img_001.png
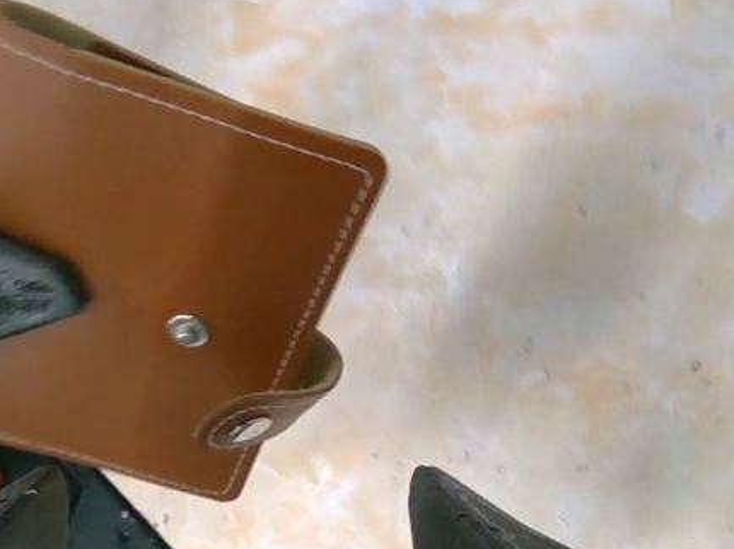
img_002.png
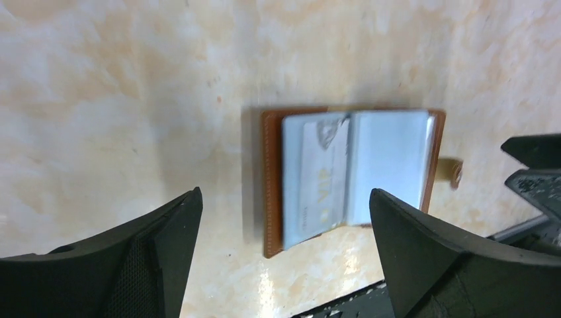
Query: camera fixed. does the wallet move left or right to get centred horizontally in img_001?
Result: right
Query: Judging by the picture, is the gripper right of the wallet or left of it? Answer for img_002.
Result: left
